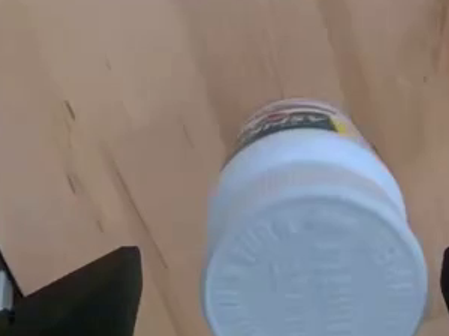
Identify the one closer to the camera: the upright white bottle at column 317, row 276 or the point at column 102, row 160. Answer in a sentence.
That would be the upright white bottle at column 317, row 276.

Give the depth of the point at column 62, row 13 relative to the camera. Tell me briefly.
6.8 inches.

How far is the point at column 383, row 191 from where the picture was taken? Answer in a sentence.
The depth is 3.8 inches.

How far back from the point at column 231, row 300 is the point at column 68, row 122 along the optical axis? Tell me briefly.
3.7 inches behind.

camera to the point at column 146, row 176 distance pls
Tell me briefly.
Somewhere near 7.3 inches.

